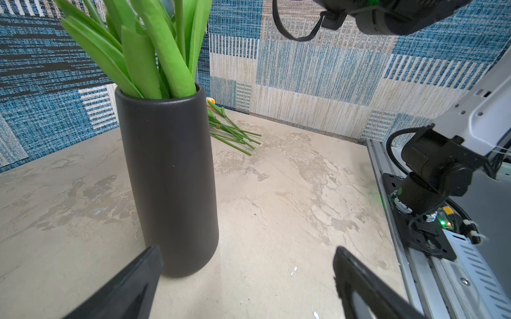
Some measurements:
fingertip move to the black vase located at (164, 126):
left 0.059 m, up 0.044 m, forward 0.068 m
